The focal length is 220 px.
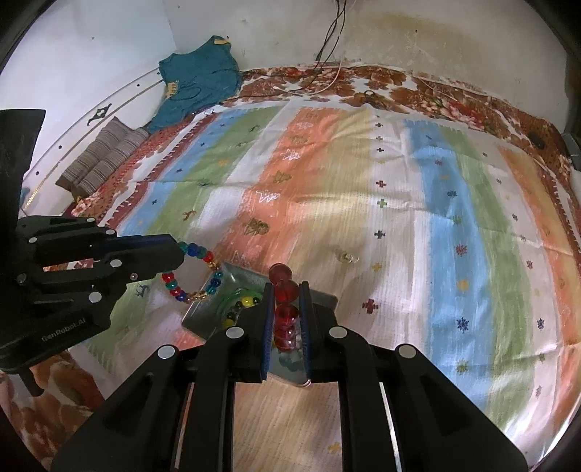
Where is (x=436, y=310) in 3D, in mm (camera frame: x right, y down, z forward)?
(189, 94, 233)

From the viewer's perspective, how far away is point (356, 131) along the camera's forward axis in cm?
48.6

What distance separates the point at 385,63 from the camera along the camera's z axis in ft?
2.181

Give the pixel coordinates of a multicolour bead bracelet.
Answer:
[195, 272]

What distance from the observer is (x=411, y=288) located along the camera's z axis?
0.256 m

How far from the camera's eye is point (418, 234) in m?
0.297

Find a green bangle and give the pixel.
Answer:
(231, 296)

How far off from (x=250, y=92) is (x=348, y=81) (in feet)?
1.288

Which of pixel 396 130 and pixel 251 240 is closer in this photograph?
pixel 251 240

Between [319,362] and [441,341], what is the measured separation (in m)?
0.239

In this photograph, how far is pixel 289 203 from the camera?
0.367 metres

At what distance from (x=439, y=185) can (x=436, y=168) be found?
6.0 centimetres

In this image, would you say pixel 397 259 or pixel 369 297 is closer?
pixel 369 297

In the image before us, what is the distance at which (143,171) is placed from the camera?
21.35 inches

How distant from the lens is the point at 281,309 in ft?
0.382

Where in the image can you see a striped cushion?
(102, 155)

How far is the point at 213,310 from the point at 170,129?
762 millimetres

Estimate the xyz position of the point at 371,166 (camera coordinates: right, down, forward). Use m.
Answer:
(0.159, -0.140, 0.401)

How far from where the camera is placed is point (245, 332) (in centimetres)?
7.8

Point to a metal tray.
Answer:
(250, 277)

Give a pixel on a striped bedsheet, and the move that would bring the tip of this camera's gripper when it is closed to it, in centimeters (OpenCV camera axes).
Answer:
(363, 204), offset (11.6, -9.0, 21.4)

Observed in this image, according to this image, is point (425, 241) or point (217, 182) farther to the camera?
point (217, 182)
